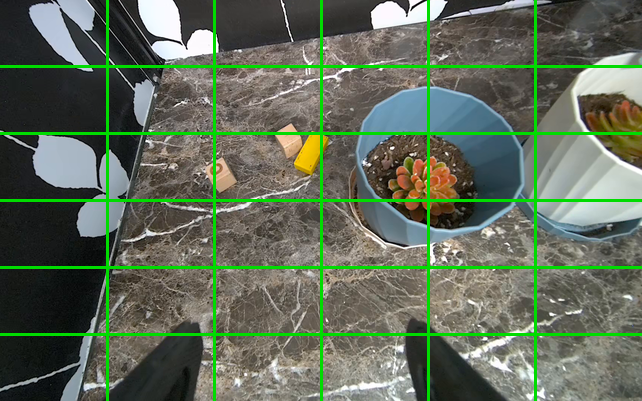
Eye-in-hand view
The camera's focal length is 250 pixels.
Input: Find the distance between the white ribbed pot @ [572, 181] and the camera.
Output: I'd say 25.7 cm.
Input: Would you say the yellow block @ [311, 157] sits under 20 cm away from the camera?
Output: No
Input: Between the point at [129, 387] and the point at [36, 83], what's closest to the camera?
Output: The point at [129, 387], by the look of it.
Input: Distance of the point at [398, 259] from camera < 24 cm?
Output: No
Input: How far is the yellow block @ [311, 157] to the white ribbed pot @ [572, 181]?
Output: Around 27.5 cm, point to point.
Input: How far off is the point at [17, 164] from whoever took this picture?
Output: I'd estimate 26.8 cm.
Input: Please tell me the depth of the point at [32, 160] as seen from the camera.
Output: Close to 28.2 cm.
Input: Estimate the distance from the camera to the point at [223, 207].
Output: Approximately 35.6 cm.
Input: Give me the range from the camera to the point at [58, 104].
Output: About 31.5 cm from the camera.
